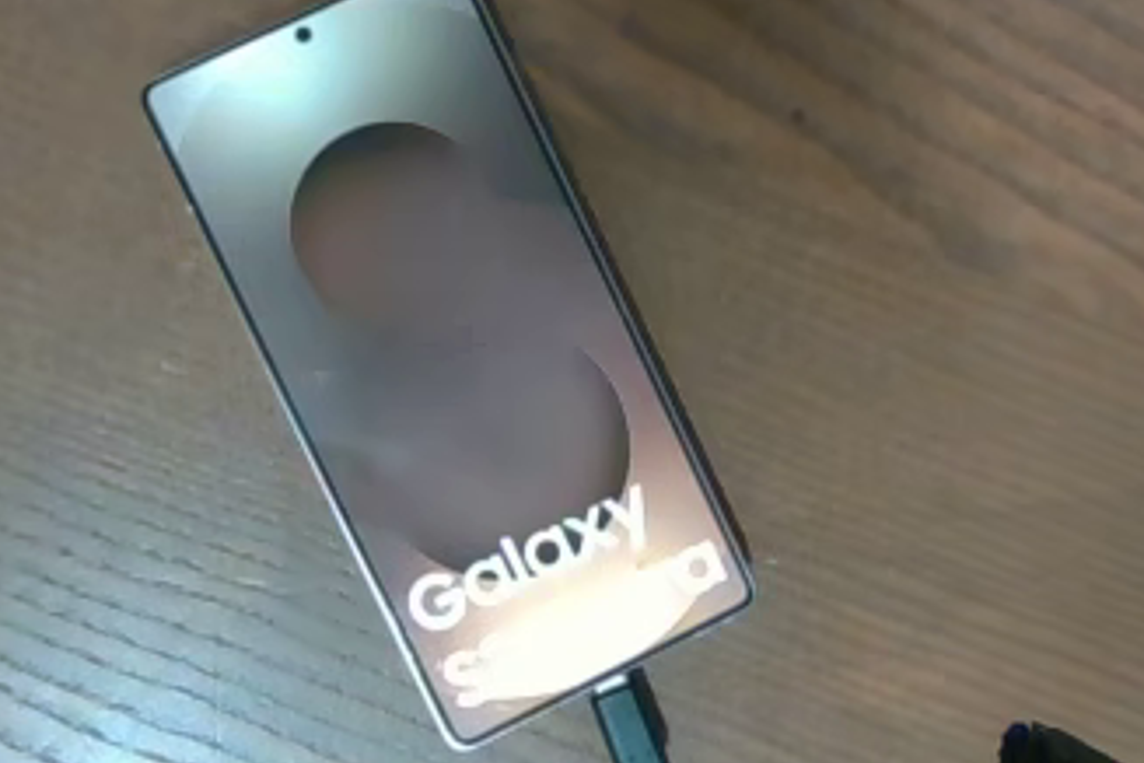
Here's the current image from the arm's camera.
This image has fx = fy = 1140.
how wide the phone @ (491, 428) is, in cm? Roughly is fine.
approximately 8 cm
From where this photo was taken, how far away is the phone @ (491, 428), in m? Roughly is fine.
approximately 0.25 m
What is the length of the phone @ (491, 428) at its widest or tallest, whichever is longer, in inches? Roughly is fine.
approximately 6 in
